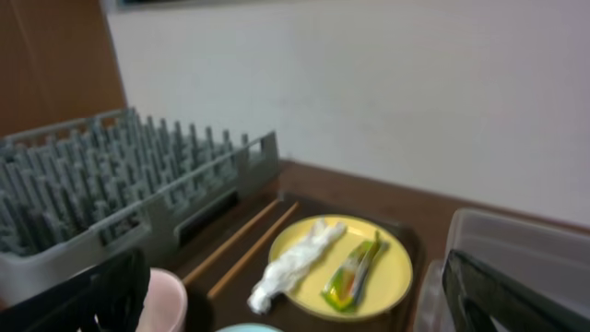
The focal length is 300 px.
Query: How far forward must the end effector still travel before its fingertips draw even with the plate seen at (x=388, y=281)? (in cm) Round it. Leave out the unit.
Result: 21
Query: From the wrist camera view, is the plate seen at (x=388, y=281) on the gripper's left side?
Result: No.
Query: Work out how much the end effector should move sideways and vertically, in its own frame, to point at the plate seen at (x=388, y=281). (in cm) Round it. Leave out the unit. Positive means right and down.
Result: [12, 22]
